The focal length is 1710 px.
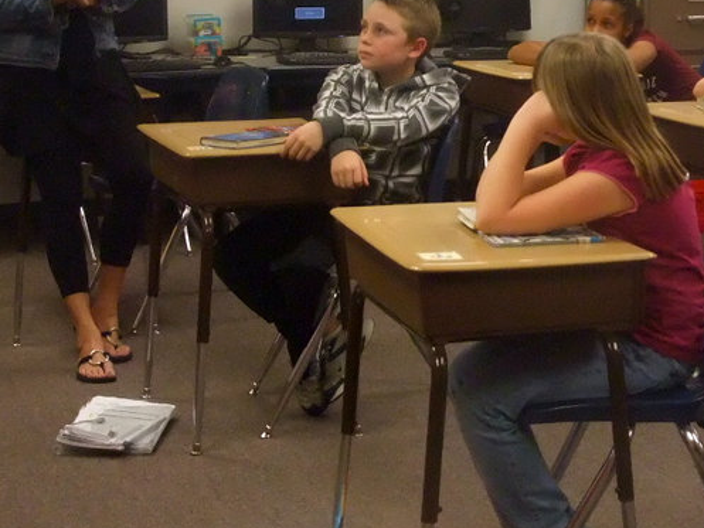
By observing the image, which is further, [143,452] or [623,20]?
[623,20]

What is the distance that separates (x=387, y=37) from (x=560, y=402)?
1499 mm

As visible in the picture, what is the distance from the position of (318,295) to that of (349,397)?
1.15 meters

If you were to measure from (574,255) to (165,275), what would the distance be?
11.9 ft

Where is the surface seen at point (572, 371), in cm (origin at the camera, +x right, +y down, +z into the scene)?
(39, 19, 299)

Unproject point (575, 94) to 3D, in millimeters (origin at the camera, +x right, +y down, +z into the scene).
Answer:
(399, -304, 3031)

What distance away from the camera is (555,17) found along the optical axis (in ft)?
27.1

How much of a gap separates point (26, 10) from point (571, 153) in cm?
197

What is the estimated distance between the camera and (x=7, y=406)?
472 centimetres

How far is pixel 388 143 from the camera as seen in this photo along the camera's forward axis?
4190 mm

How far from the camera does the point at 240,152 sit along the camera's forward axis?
4.09 m

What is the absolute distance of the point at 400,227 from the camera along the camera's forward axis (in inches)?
126

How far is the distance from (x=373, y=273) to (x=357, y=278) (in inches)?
4.5

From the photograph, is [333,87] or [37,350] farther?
[37,350]

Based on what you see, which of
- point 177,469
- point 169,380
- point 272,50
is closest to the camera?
point 177,469

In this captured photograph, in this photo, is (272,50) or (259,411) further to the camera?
(272,50)

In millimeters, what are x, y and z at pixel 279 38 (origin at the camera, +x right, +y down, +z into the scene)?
(-320, -1003, 7657)

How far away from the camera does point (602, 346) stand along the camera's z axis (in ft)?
9.85

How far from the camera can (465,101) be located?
663 cm

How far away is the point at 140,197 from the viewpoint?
15.8 ft

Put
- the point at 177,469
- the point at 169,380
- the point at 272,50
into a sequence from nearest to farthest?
the point at 177,469
the point at 169,380
the point at 272,50

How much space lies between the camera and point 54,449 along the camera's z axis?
434 cm

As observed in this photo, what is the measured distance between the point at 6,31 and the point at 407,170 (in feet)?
3.95
